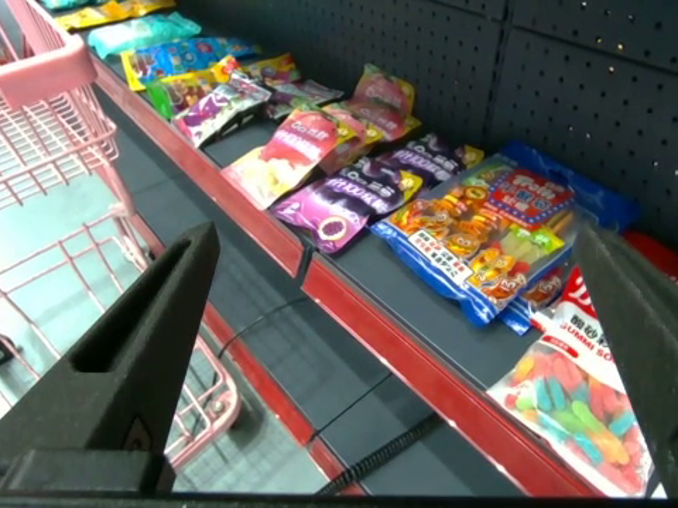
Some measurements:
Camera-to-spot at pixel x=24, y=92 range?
approximately 0.369 metres
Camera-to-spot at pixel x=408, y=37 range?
approximately 0.634 metres
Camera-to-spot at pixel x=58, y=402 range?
approximately 0.074 metres
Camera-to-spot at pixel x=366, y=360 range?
approximately 0.872 metres
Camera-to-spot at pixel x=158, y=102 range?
approximately 0.758 metres
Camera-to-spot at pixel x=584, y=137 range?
approximately 0.500 metres
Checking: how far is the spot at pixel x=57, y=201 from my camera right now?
approximately 1.461 metres
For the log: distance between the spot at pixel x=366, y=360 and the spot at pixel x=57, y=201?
approximately 1.141 metres
